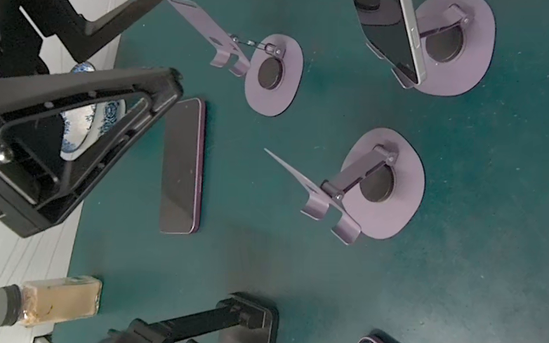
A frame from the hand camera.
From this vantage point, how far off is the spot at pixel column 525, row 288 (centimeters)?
Around 31.7 cm.

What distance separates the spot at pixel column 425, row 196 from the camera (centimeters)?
Roughly 37.6 cm from the viewpoint.

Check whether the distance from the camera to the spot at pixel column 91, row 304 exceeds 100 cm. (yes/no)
no

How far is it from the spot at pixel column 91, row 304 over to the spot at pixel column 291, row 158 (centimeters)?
It comes to 37.4 cm.

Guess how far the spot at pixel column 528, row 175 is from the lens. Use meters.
Roughly 0.318 m from the viewpoint.

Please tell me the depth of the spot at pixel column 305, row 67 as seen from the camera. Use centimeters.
I'd say 48.6 cm.

